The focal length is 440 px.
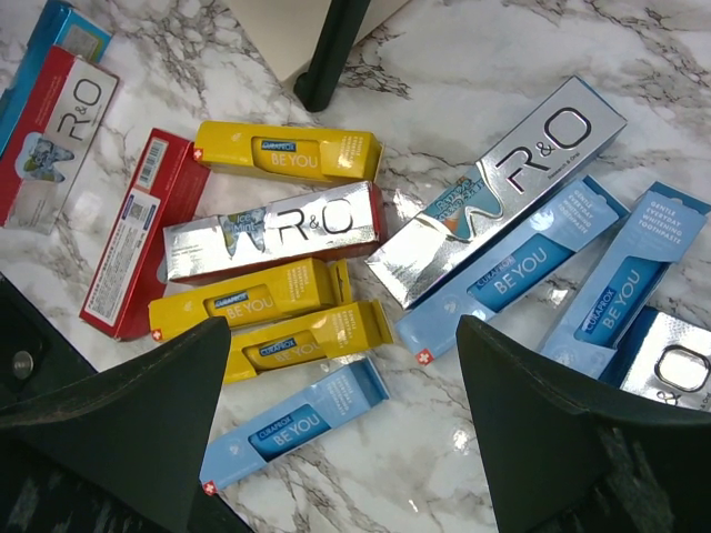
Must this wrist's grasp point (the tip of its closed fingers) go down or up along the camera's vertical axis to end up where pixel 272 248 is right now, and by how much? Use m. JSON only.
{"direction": "up", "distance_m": 0.036}

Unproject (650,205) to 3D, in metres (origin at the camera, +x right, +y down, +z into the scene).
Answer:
(0.180, -0.039, 0.266)

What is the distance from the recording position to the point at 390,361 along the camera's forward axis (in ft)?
1.125

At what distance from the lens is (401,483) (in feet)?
1.092

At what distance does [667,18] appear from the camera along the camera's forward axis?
0.301 meters

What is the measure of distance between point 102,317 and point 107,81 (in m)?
0.246

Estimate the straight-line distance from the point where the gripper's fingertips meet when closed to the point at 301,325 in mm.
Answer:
185

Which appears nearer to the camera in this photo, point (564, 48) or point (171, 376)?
point (171, 376)

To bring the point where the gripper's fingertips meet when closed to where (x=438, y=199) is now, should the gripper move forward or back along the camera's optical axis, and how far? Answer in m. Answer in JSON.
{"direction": "forward", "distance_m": 0.156}

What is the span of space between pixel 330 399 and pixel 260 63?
307mm

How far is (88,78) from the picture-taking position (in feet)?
1.405

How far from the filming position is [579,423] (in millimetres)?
67

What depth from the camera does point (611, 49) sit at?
310 mm

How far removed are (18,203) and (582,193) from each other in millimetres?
511

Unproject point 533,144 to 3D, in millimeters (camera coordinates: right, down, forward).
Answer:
(115, -81, 284)

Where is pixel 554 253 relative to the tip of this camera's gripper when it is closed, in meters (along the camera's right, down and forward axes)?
(0.138, -0.030, 0.143)

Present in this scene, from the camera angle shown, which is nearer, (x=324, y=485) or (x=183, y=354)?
(x=183, y=354)

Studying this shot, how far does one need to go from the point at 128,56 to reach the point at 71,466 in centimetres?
50.7

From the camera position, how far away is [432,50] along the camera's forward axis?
1.155 ft

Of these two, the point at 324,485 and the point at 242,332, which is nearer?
the point at 324,485

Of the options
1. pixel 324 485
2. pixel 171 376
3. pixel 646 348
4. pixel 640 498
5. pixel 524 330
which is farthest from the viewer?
pixel 324 485

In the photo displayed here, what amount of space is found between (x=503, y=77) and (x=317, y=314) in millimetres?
231

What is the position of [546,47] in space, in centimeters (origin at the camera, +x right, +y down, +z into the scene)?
(14.1, -16.7, 32.5)

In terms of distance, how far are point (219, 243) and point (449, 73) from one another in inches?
9.04

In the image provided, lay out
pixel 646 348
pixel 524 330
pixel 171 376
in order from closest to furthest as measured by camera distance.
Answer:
pixel 171 376, pixel 646 348, pixel 524 330

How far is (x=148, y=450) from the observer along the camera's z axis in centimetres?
9.2

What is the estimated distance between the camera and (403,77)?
14.09 inches
